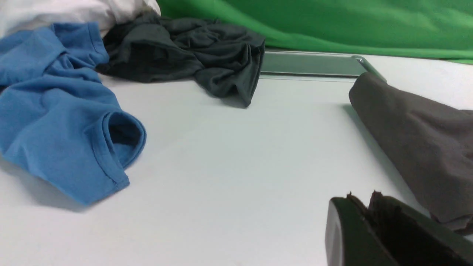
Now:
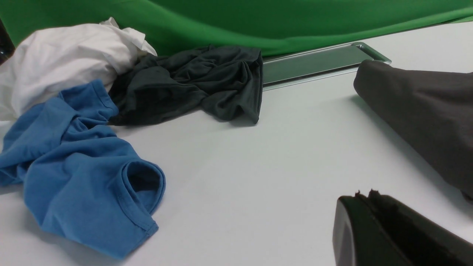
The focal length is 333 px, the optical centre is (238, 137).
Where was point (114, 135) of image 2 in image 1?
[99, 82]
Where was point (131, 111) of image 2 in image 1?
[122, 63]
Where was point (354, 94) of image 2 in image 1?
[347, 102]
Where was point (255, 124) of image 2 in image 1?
[245, 107]
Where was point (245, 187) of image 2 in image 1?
[225, 165]
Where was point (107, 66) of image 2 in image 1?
[107, 11]
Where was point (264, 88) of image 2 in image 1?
[260, 76]
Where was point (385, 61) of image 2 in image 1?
[382, 79]
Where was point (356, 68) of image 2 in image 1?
[353, 79]
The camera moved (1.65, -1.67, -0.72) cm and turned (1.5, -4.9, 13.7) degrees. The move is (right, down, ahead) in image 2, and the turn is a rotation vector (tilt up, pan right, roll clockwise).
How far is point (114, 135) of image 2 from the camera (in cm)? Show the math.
Same point in image 1: (99, 82)
Lens distortion: small
Corrected for the turn = (99, 82) rotated by (-1.5, 4.9, -13.7) degrees = (124, 122)
Parallax in y = 122 − 135 = -13 px
Pixels from centre = 122 − 137 = -15 px
Depth = (focal length × move down − pixels from centre × move ahead) / parallax = (333 × (-1.67) − (-15) × (-0.72)) / (-13) = (-556.11 − 10.8) / (-13) = -566.91 / (-13) = 43.6 cm
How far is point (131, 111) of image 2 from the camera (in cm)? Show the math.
Same point in image 1: (122, 63)
Lens distortion: small
Corrected for the turn = (122, 63) rotated by (-1.5, 4.9, -13.7) degrees = (141, 99)
Parallax in y = 99 − 111 = -12 px
Pixels from centre = 99 − 137 = -38 px
Depth = (focal length × move down − pixels from centre × move ahead) / parallax = (333 × (-1.67) − (-38) × (-0.72)) / (-12) = (-556.11 − 27.36) / (-12) = -583.47 / (-12) = 48.6 cm
